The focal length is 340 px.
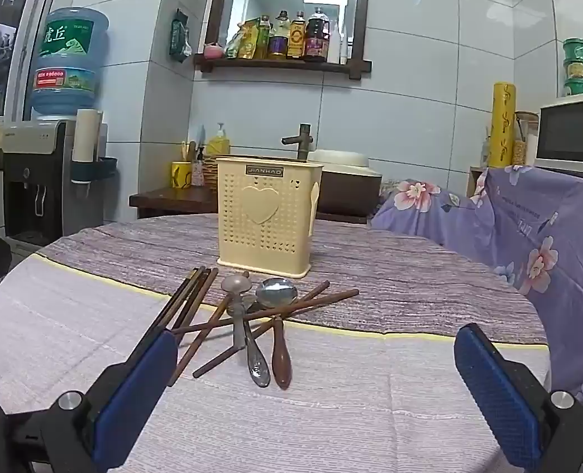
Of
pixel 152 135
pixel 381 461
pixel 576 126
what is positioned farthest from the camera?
pixel 152 135

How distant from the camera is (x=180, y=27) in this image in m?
1.11

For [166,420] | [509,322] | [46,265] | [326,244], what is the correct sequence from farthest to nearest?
[326,244]
[46,265]
[509,322]
[166,420]

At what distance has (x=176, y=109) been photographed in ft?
4.35

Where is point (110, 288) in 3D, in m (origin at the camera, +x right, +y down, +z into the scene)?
(-0.223, 0.065, 0.379)

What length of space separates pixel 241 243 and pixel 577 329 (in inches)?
26.91

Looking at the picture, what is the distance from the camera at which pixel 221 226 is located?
1.604 ft

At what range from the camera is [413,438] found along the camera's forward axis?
0.611ft

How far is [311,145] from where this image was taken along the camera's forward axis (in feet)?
4.69

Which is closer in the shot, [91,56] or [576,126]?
[576,126]

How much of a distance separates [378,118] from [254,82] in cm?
56.0

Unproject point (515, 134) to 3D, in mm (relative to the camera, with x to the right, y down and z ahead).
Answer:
(874, -402, 1098)

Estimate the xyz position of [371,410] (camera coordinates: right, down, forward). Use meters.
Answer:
(0.055, 0.124, 0.216)

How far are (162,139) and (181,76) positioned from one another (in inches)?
11.77

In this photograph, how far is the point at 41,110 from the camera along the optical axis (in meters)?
0.90

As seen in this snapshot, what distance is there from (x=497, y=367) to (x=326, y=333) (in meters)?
0.26

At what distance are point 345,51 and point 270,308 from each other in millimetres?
1263

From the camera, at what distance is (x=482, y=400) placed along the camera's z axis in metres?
0.08

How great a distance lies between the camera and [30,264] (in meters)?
0.41

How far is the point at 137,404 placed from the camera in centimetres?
7.7

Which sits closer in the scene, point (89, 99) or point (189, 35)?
point (89, 99)

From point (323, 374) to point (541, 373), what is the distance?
21.1cm

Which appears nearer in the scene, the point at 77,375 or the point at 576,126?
the point at 77,375
